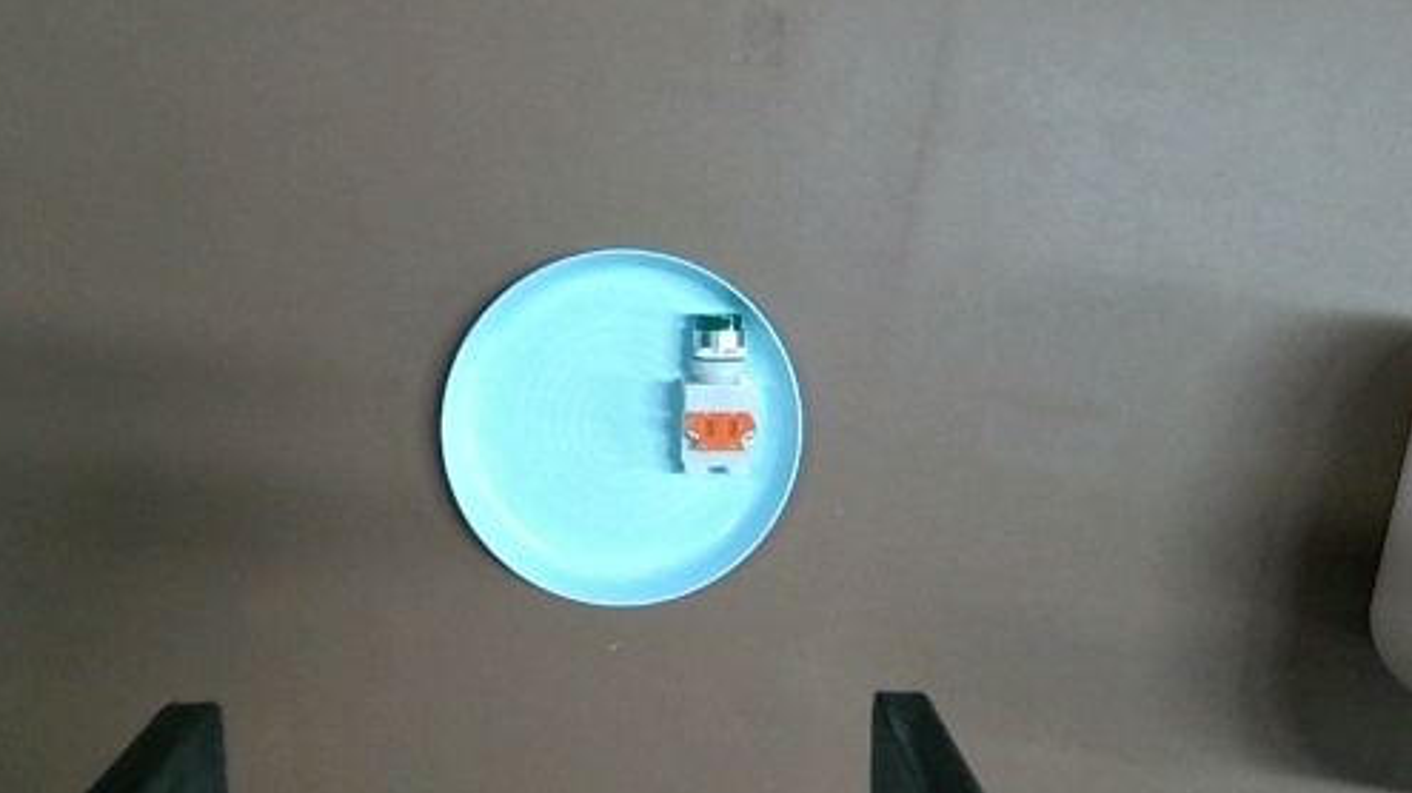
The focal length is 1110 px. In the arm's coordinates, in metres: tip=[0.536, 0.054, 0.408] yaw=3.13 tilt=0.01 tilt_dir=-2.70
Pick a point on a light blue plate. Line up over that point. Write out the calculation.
Light blue plate: at (563, 392)
Going straight down, the gripper lands at: (599, 356)
Error right in the picture ≈ -0.020 m
Error up in the picture ≈ -0.018 m
Picture right, in the arm's axes = (cos(yaw), sin(yaw)) = (cos(3.13), sin(3.13)) = (-1.000, 0.012)
Picture up, in the arm's axes = (-sin(yaw), cos(yaw)) = (-0.012, -1.000)
Move = error right * picture right + error up * picture up = -0.020 * (-1.000, 0.012) + (-0.018) * (-0.012, -1.000) = (0.020, 0.018) m
Target = tip + move = (0.536, 0.054) + (0.020, 0.018) = (0.556, 0.072) m
Distance to move = sqrt(0.020^2 + 0.018^2) = 0.027 m
Lined up before the move (within 0.02 m)? 0.027 >= 0.02, so no
